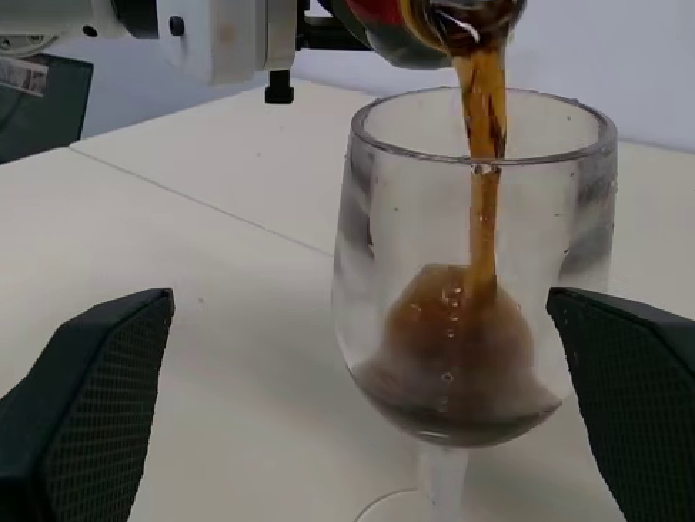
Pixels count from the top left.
[request] Depth estimate for the spot at (144,344), please.
[a] 8.4 centimeters [b] 14.5 centimeters
[reply] a
[request] How far into the scene is the spot at (116,170), counting from the camera?
[a] 37.6 centimeters [b] 57.8 centimeters [c] 88.8 centimeters
[reply] b
[request] Please tell me the depth of the spot at (173,10) as seen from the camera.
[a] 32.9 centimeters [b] 8.7 centimeters [c] 63.9 centimeters [d] 16.9 centimeters
[reply] d
